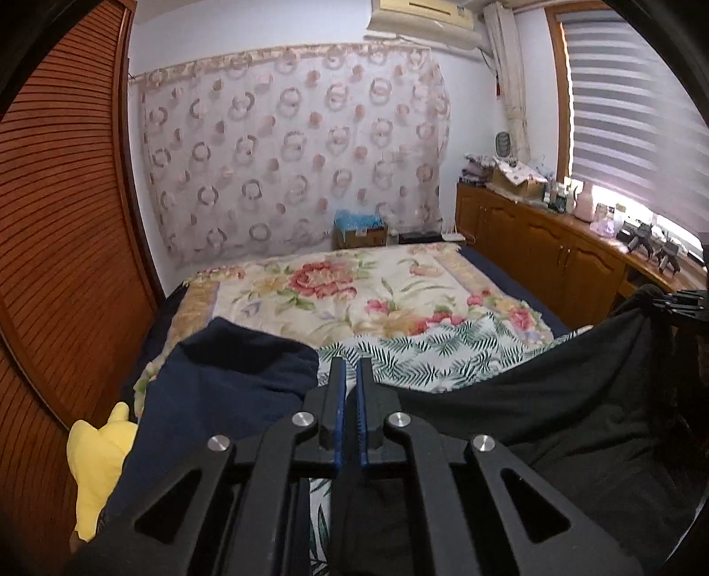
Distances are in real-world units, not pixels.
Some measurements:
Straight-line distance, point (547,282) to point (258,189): 1.9 meters.
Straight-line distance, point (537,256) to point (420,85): 1.4 meters.
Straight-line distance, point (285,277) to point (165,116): 1.5 meters.
